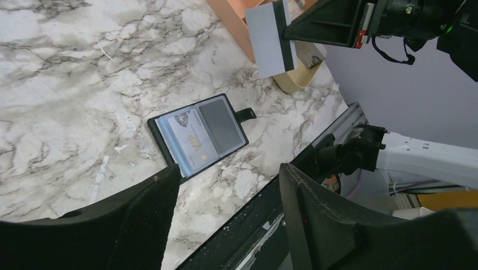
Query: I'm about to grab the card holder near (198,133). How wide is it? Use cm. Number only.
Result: 10.0
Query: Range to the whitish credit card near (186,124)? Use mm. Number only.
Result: 371
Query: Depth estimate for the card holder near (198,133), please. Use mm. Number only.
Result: 380
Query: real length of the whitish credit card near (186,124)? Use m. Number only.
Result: 0.086
